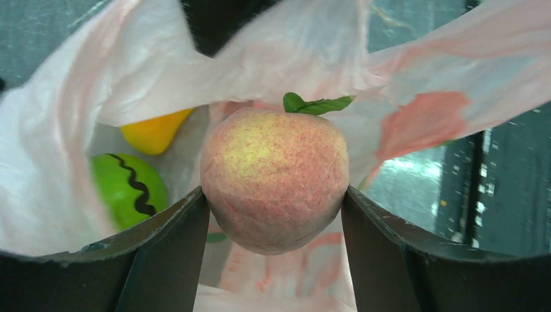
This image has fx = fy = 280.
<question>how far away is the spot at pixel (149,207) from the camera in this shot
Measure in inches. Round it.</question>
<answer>9</answer>
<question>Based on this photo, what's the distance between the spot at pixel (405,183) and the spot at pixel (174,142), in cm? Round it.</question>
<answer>23</answer>
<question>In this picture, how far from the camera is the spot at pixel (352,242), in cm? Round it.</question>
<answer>12</answer>
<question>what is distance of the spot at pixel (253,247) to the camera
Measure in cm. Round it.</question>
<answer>13</answer>
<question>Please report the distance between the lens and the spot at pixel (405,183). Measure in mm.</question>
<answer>259</answer>
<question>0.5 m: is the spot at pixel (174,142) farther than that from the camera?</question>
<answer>No</answer>
